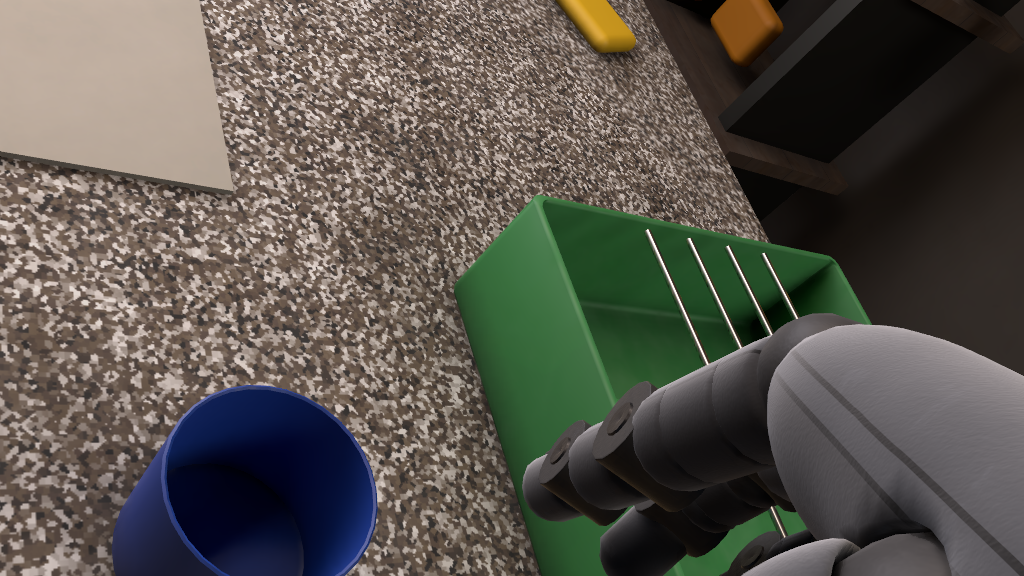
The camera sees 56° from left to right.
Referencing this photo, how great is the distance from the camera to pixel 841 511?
0.10 metres

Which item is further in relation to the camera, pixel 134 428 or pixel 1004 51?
pixel 1004 51

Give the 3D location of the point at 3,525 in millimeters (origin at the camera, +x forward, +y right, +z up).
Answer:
(522, -277, -129)

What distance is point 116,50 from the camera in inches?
30.32

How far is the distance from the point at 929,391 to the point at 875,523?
0.02 metres

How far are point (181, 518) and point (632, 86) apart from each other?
89.5 centimetres

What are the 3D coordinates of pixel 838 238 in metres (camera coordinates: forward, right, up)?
(2.038, 0.694, 0.105)

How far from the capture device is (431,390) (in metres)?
0.76

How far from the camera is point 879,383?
4.09 inches

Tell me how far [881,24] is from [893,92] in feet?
0.71

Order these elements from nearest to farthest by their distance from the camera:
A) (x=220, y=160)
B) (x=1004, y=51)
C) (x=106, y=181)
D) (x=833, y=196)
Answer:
(x=106, y=181), (x=220, y=160), (x=1004, y=51), (x=833, y=196)

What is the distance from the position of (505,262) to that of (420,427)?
5.96 inches

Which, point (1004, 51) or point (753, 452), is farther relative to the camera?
point (1004, 51)

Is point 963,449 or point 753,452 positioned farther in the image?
point 753,452

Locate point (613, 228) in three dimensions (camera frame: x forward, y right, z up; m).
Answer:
(0.833, 0.088, 0.052)

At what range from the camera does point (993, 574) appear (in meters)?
0.07

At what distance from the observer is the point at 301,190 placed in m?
0.81

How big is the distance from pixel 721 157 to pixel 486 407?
26.63 inches

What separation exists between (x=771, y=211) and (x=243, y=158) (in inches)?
57.11

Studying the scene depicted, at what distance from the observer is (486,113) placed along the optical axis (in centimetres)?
104.1

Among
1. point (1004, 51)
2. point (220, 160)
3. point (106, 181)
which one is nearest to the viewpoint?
point (106, 181)

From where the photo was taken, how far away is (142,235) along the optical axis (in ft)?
2.25

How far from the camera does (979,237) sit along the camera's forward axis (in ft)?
5.91
